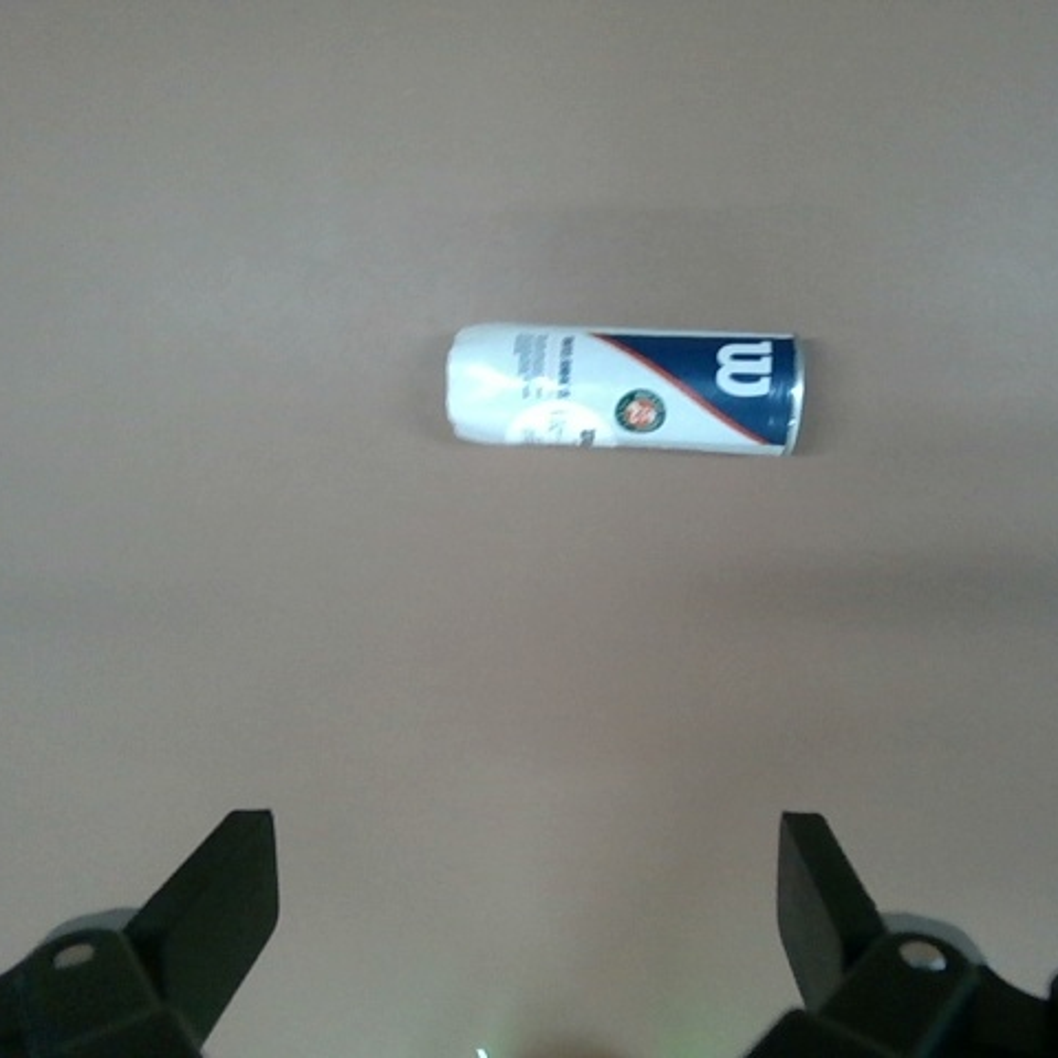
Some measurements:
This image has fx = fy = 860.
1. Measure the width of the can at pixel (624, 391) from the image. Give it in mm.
69 millimetres
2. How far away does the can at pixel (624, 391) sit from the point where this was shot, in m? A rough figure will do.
0.50 metres
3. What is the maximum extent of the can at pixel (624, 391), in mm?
213 millimetres
